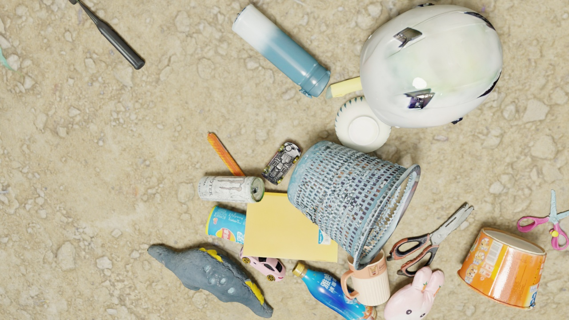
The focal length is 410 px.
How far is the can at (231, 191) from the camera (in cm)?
90.6
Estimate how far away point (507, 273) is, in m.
0.766
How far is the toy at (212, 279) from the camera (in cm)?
99.7
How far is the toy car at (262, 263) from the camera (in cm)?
96.9
